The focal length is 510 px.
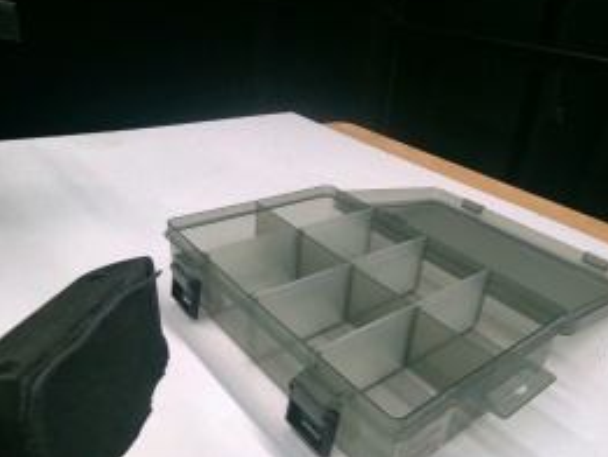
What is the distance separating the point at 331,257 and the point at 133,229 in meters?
0.173

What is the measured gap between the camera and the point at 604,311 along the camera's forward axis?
0.982 ft

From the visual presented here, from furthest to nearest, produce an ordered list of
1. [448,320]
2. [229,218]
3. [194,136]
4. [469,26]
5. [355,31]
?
1. [469,26]
2. [355,31]
3. [194,136]
4. [229,218]
5. [448,320]

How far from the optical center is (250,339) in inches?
10.10

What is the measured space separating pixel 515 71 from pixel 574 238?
1152 mm

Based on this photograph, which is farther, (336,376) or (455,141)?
(455,141)

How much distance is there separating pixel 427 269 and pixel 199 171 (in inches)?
10.76

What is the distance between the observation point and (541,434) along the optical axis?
0.755 feet

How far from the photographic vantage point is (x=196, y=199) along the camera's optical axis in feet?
1.465

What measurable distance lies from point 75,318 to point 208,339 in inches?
8.54

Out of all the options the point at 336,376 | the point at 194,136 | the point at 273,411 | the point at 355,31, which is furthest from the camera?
the point at 355,31

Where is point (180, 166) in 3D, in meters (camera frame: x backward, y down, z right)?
(-0.512, -0.061, -0.120)

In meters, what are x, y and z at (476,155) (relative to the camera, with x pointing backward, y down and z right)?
(-1.569, -0.232, 0.546)

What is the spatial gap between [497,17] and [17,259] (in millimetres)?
1421

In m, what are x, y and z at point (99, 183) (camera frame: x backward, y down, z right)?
(-0.461, -0.040, -0.179)

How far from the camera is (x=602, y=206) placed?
1816mm

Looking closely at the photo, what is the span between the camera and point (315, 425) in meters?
0.205

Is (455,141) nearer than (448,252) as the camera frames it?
No

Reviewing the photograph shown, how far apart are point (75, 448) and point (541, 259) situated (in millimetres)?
372

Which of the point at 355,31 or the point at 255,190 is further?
the point at 355,31

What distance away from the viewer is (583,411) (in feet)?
0.803

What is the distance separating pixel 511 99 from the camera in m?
1.449

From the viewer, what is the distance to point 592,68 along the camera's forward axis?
1.052 metres
